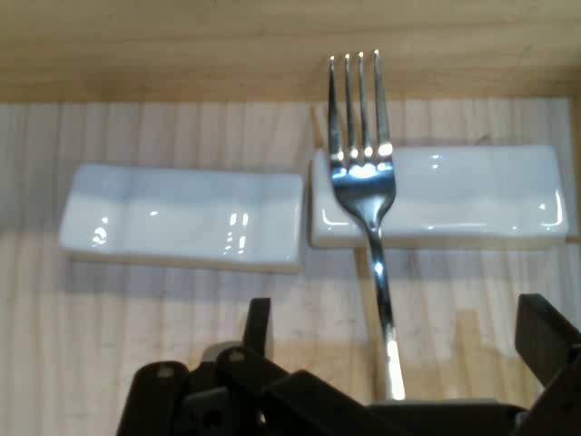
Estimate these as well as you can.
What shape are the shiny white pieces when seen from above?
They are roughly rectangular.
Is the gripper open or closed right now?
It is open.
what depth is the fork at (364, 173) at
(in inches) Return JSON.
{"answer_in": 9.2}
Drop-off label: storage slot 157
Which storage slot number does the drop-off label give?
The label gives storage slot 157.
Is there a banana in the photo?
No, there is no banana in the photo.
